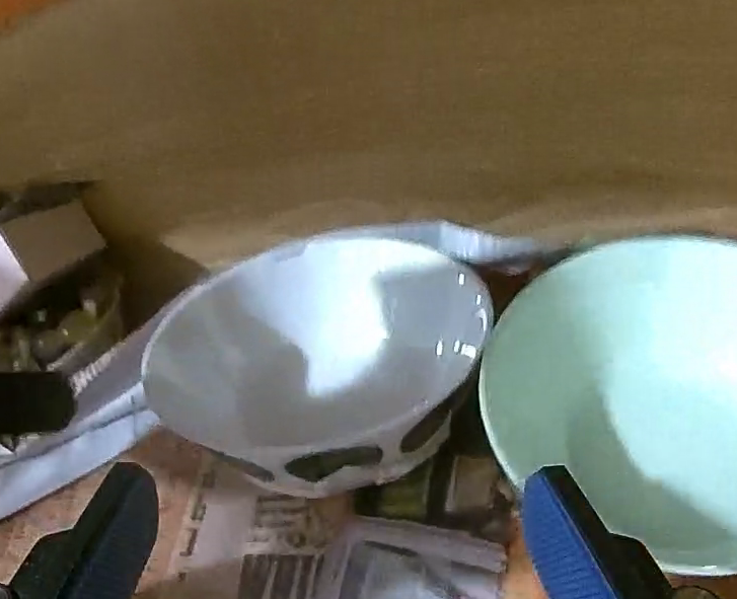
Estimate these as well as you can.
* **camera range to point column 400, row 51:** 25.6 cm
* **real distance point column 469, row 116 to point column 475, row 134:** 0.9 cm
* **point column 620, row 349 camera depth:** 23.6 cm
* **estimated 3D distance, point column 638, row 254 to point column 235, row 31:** 19.8 cm
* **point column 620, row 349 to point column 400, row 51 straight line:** 15.4 cm
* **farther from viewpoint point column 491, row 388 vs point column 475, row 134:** point column 475, row 134
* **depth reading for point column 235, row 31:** 26.1 cm
